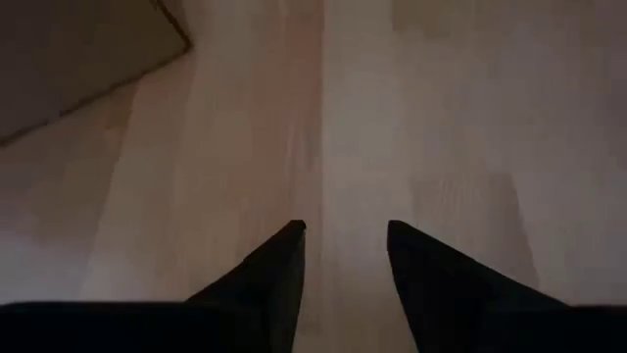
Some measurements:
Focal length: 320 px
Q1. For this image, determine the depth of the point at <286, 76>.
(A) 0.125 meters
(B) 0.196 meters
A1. B

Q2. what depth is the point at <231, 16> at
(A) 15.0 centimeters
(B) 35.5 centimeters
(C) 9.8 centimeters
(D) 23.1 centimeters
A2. D

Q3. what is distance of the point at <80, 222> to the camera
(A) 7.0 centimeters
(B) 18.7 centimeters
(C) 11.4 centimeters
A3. B

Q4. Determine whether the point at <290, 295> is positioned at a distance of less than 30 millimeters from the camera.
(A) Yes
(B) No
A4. B

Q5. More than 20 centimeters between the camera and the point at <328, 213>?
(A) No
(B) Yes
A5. A

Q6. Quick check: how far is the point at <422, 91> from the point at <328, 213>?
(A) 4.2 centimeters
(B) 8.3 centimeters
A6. B

